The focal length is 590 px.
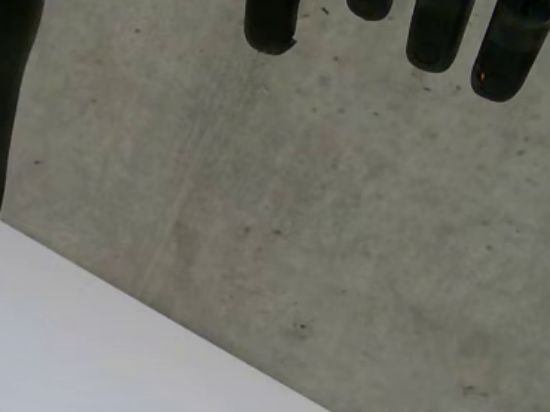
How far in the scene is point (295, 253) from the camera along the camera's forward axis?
2.322 ft

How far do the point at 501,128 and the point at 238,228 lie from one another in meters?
0.321

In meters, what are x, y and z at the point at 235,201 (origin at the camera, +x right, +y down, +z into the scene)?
(-0.049, -0.005, 0.722)

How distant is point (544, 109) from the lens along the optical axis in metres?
0.622

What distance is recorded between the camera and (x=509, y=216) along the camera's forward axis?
2.102 feet

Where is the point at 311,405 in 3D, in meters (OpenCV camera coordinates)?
(0.043, 0.239, 0.700)

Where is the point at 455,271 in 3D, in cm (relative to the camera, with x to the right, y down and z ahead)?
(20.2, 7.3, 66.0)

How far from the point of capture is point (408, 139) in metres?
0.662

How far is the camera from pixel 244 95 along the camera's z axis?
70.7cm

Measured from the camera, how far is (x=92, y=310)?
69.8 cm

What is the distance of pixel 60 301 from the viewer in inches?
26.99

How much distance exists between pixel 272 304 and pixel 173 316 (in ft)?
0.446

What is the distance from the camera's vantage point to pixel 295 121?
0.694m

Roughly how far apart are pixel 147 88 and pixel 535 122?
0.455 meters

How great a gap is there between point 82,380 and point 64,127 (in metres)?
0.357

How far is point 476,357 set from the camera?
0.662m

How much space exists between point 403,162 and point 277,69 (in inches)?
7.24

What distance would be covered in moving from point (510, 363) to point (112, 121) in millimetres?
562
